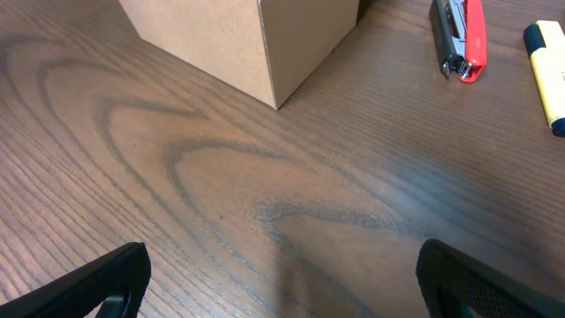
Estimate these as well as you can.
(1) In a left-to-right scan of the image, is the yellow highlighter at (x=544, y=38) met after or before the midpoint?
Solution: after
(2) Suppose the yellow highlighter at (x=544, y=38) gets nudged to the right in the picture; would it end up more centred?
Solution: no
